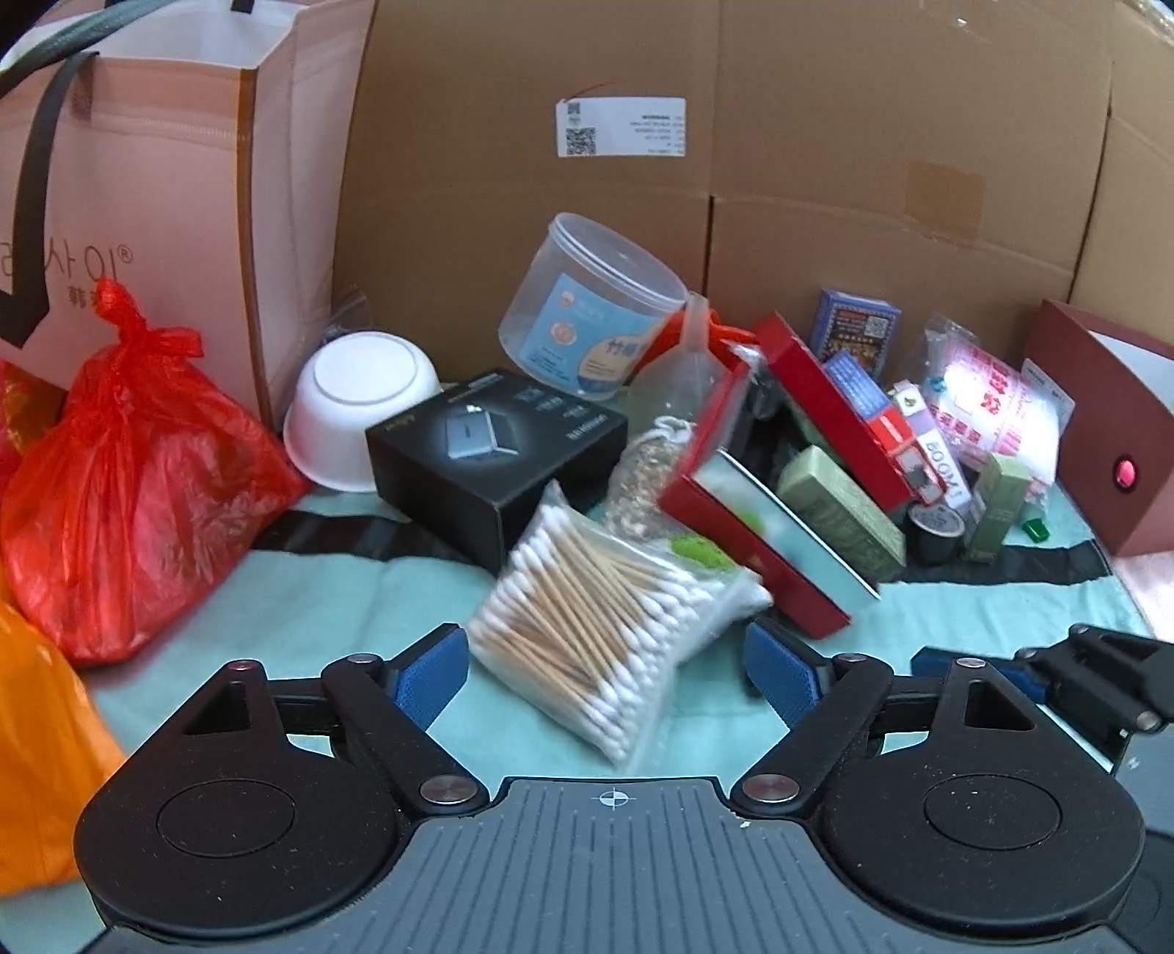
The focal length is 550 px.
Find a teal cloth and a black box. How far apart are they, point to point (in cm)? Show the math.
Teal cloth: at (295, 614), depth ≈ 22.8 cm
Black box: at (467, 461), depth ≈ 24.6 cm
Difference in the image plane ≈ 11.2 cm
Depth difference = 24.6 - 22.8 = 1.8 cm
Distance = sqrt(difference in the image plane^2 + depth difference^2) = sqrt(11.2^2 + 1.8^2) = 11.3 cm
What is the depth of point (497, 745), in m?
0.188
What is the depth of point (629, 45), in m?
0.248
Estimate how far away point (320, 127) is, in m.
0.197
